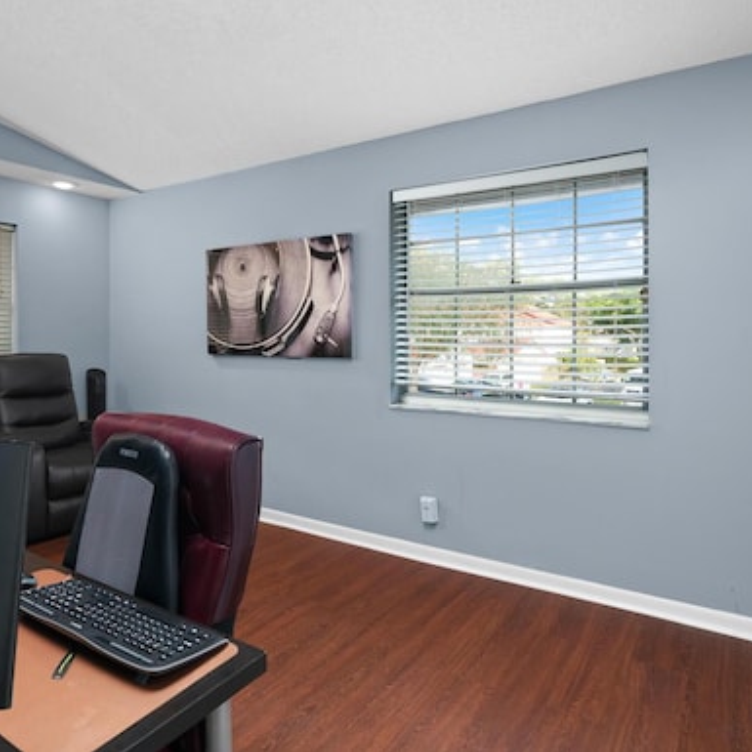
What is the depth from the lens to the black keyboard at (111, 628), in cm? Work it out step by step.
Opposite edges: (24, 590), (198, 663)
Real size across the line of sight ≈ 33.8 cm
Size in pixels = √((198 − 24)² + (663 − 590)²) = 189 px
Focal length ≈ 590 px
Depth = focal length × real size ÷ size in pixels = 590 × 33.8 ÷ 189 = 105.5 cm
